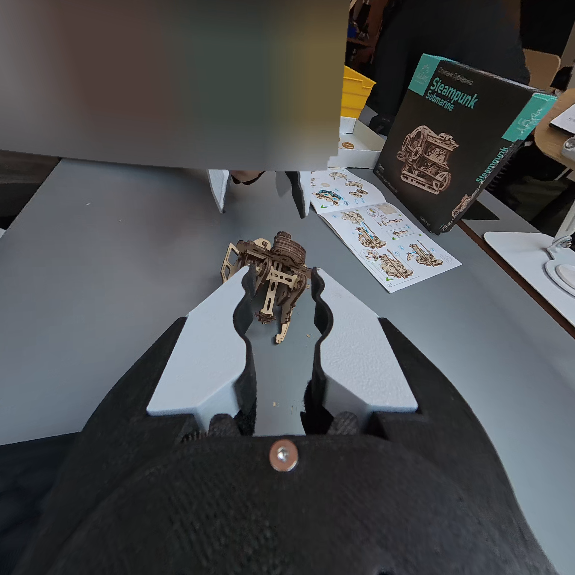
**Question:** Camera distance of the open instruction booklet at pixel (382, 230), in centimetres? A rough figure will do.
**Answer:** 34

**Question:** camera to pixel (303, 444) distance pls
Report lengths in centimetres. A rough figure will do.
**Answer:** 5

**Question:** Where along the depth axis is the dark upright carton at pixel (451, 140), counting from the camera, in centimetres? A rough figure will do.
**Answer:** 32

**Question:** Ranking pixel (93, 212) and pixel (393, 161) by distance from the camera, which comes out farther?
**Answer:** pixel (393, 161)

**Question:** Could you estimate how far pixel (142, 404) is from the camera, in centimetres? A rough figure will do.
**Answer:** 6

